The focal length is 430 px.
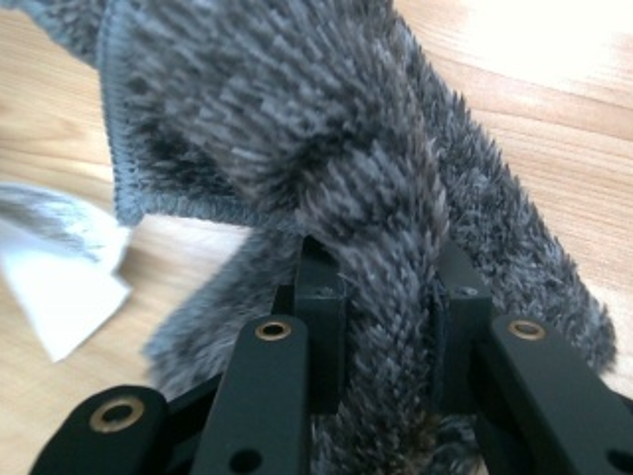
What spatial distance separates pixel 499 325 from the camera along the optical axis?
71 millimetres

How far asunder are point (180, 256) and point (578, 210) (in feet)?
0.433

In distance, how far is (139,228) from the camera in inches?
6.02

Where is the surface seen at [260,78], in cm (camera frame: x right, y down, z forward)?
(-0.9, -2.7, 7.3)

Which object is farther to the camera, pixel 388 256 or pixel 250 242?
pixel 250 242

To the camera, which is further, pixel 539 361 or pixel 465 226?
pixel 465 226

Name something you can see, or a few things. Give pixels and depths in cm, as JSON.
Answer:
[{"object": "grey fuzzy cloth", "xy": [337, 149], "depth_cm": 7.8}]

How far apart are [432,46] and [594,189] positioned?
0.259ft

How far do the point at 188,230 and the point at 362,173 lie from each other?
0.293 feet

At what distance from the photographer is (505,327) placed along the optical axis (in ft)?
0.232

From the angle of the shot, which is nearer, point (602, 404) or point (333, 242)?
point (602, 404)

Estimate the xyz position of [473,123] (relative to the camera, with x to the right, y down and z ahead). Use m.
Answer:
(0.051, -0.037, 0.136)

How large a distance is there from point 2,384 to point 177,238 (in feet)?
0.229

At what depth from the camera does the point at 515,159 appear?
5.63 inches

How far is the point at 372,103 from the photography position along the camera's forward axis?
0.076 m

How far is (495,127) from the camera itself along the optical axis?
5.83 inches

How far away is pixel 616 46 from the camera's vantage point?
15.3 centimetres

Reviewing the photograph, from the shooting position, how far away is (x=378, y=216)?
80 mm
